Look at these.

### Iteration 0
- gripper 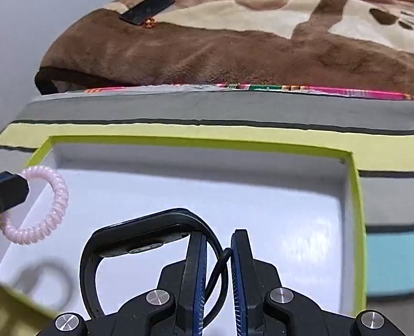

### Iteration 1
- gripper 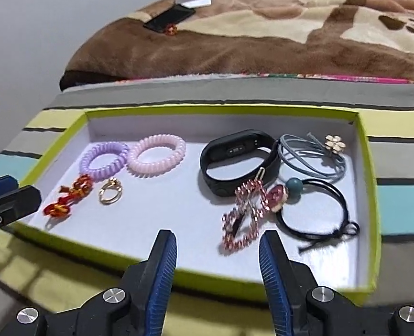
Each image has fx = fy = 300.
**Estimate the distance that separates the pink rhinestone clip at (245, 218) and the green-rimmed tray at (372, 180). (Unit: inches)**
3.5

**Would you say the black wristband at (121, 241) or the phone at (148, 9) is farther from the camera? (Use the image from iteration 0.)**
phone

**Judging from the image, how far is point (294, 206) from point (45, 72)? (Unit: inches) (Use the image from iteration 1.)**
60.1

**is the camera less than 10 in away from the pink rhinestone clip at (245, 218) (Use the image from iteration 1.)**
Yes.

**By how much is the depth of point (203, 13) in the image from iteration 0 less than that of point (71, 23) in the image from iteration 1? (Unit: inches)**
24.5

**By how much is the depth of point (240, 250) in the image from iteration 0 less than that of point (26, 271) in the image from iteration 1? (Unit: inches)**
3.9

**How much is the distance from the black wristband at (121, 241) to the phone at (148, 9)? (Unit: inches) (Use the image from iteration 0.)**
30.9

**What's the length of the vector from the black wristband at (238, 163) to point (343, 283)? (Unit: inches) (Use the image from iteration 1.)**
5.0

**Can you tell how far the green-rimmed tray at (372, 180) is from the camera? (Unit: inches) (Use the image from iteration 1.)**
6.4

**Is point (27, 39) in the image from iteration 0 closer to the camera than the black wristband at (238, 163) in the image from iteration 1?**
No.

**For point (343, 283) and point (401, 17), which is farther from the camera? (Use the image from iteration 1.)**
point (401, 17)

